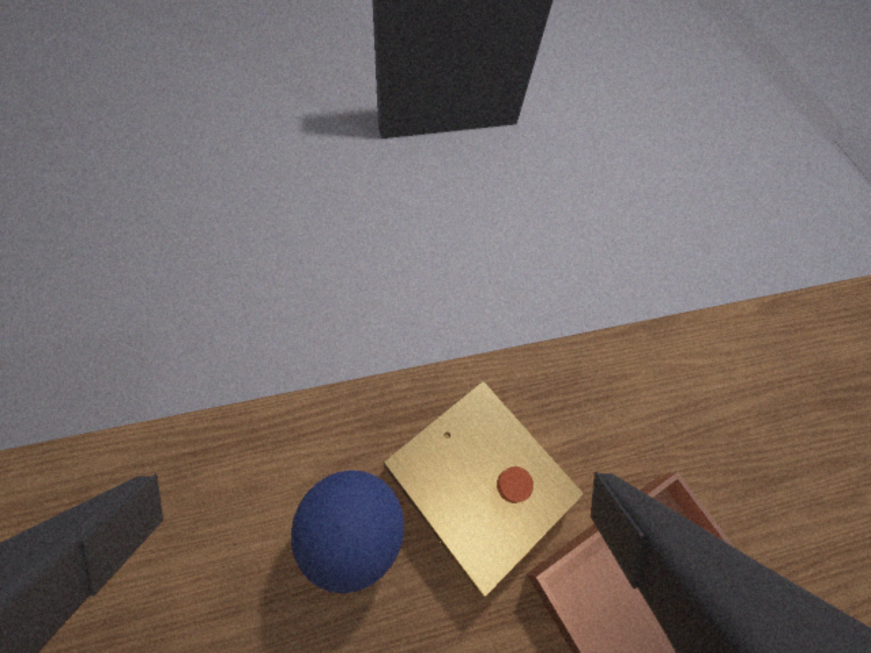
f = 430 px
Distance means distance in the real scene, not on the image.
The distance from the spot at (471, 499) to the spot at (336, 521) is 3.6 inches.
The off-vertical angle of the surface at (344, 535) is 83 deg.
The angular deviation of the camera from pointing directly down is 26 deg.
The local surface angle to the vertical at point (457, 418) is 90 deg.
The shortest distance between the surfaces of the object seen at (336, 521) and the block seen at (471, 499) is 0.3 inches.
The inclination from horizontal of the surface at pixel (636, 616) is 0 deg.
